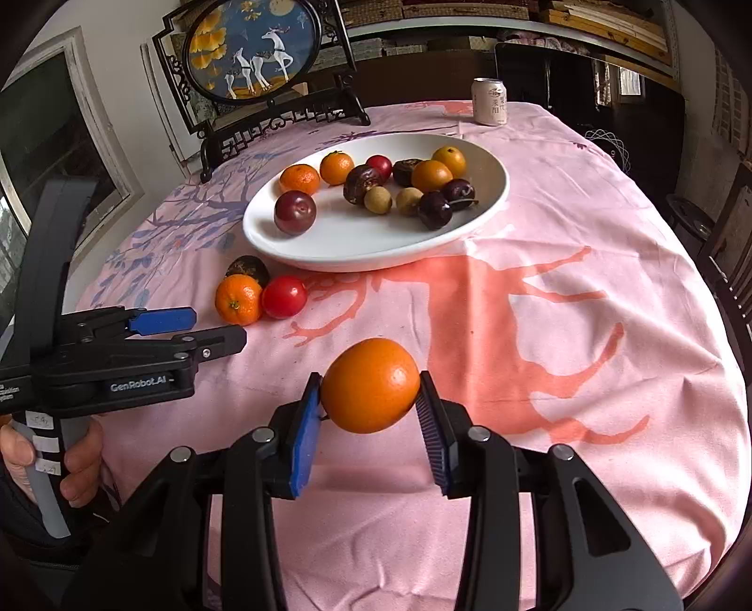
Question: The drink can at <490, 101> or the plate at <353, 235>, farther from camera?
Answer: The drink can

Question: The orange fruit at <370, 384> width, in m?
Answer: 0.040 metres

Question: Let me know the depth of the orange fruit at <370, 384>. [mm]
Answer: 101 millimetres

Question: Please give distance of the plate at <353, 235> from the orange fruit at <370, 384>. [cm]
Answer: 16.7 centimetres

